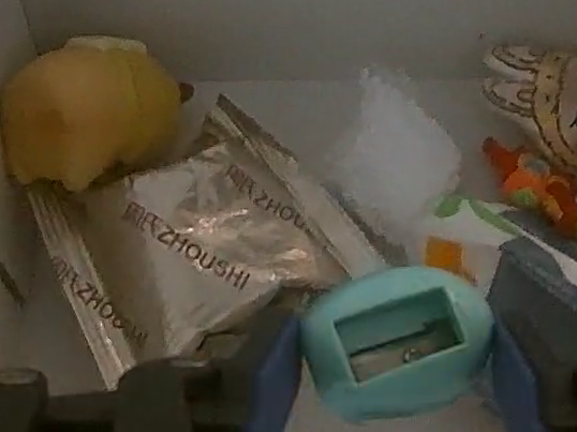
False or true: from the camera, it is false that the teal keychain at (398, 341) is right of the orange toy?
true
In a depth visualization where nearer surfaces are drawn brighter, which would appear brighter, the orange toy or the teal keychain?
the teal keychain
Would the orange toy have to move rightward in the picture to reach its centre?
no
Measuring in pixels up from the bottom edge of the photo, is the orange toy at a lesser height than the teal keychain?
no
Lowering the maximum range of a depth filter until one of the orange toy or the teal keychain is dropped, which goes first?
the orange toy
